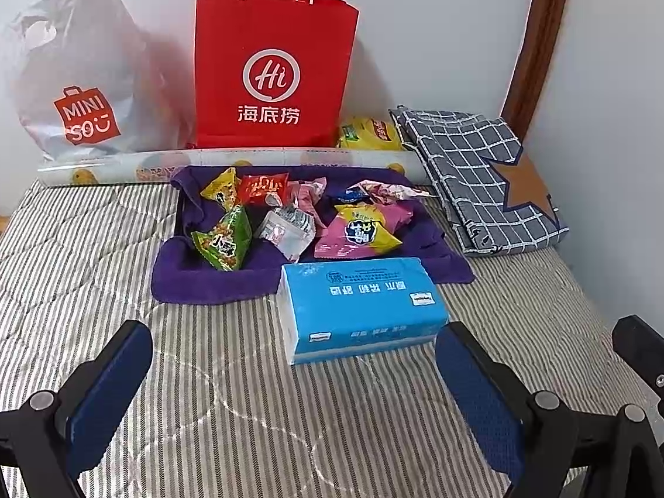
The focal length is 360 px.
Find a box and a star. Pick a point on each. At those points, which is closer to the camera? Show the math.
Box: pixel (337, 309), depth ~ 31.4 cm
Star: pixel (526, 188), depth ~ 56.1 cm
Comparison: 31.4 < 56.1
Closer: box
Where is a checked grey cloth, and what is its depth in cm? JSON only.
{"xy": [457, 148], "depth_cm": 60.6}
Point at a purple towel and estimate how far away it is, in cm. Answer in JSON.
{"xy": [181, 278], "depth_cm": 35.2}
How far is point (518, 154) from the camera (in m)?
0.60
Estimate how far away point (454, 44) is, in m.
0.61
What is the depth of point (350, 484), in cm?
24.2
